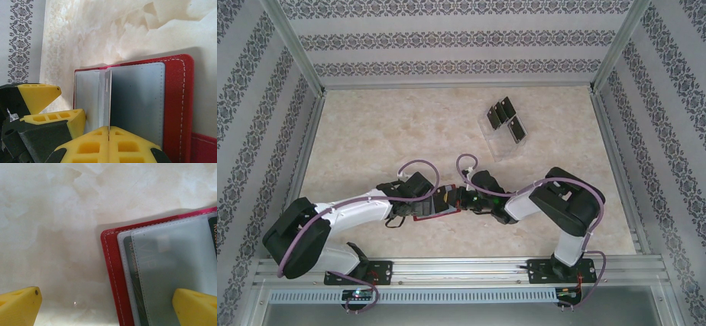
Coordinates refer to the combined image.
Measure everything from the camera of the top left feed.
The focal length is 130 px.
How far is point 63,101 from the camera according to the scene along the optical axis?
259 millimetres

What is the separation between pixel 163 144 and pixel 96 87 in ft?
0.274

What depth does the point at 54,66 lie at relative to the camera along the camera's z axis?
12.89 inches

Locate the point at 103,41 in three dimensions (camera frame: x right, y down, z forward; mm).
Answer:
(-6, -46, 149)

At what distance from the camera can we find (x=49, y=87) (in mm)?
220

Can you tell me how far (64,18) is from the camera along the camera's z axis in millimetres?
277

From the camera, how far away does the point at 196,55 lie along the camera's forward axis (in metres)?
0.072

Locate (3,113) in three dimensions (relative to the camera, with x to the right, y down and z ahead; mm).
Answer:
(-119, 35, 151)

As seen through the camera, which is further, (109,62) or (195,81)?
(109,62)

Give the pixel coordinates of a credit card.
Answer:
[109, 98]

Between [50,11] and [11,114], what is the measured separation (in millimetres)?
332

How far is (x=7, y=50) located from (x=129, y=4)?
560 mm

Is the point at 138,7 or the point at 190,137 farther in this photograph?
the point at 138,7

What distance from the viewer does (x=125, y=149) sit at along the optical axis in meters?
0.072

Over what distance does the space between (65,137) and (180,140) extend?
94 mm

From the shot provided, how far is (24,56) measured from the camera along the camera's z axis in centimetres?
53.3

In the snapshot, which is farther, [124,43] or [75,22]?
[75,22]

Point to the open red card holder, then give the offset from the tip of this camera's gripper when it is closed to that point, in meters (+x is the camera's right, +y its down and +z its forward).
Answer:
(176, 101), offset (0.038, -0.025, -0.019)

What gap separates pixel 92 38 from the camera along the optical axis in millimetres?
171
